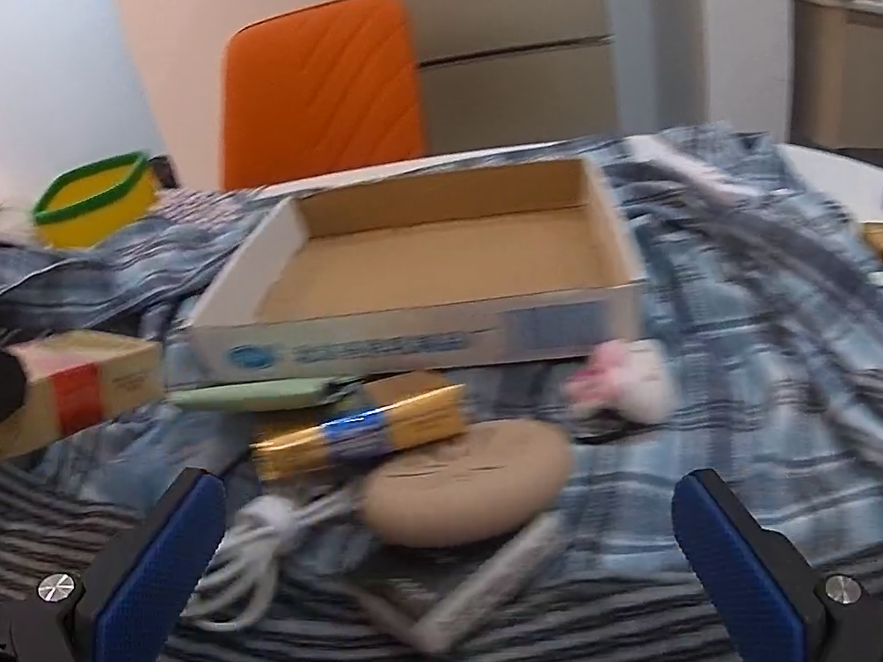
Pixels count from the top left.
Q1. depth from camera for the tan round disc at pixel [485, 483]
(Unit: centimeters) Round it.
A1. ~17 centimeters

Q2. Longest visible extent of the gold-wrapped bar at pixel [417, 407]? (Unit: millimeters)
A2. ~88 millimeters

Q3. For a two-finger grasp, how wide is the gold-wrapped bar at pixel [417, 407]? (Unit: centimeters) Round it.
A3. ~3 centimeters

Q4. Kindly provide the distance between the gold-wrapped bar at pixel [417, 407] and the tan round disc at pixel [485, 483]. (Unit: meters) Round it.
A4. ~0.05 meters

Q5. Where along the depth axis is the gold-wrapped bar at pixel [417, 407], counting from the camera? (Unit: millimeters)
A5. ~211 millimeters

